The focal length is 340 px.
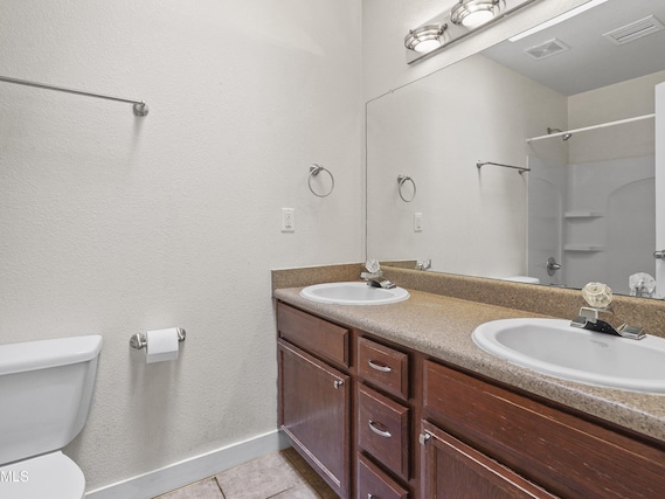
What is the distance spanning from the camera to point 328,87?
1.89 meters

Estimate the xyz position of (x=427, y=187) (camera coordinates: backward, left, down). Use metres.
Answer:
(-1.72, -0.47, -0.31)

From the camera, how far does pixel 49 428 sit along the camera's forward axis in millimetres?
1082

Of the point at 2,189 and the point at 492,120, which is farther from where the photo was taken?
the point at 492,120

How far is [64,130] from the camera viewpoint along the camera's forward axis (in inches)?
48.1

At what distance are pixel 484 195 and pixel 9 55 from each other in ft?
6.00

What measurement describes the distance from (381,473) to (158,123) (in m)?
1.53

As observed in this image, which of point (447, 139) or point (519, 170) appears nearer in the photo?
point (519, 170)

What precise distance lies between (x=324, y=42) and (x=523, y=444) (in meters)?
1.95

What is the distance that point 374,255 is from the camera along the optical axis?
201cm

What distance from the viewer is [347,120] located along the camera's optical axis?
6.48 feet

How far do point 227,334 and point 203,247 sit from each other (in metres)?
0.42

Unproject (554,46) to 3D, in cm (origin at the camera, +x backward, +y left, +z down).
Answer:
(-123, -77, -71)

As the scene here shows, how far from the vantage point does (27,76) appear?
1.16 metres

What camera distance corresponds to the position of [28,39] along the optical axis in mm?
1161

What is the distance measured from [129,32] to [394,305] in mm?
1495

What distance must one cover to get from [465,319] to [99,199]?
1397 mm

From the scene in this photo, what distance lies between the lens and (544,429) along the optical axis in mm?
677

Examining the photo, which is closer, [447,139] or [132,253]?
[132,253]

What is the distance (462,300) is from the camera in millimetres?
1456

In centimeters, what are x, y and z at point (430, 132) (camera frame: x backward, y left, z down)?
(-170, -48, -57)
